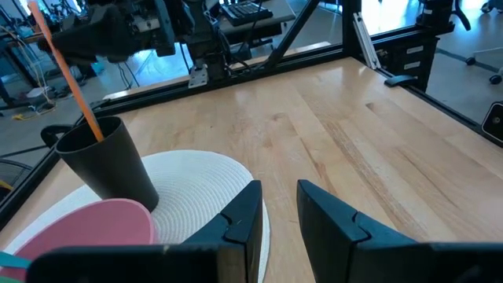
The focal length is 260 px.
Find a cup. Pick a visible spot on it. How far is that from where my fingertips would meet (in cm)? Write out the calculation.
Where the fingertips would meet: pixel (277, 189), depth ≈ 11.0 cm
Cup: pixel (105, 163), depth ≈ 29.3 cm
Ahead = object depth − fingertip depth = 29.3 − 11.0 = 18.3 cm
Right of the fingertips ≈ -18.1 cm
Down from the fingertips ≈ 0.3 cm
Total distance = √(ahead² + right² + down²) = √(18.3² + (-18.1)² + 0.3²) = 25.7 cm
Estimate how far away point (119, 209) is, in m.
0.281
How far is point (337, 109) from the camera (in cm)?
49.3
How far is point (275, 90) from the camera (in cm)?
62.0
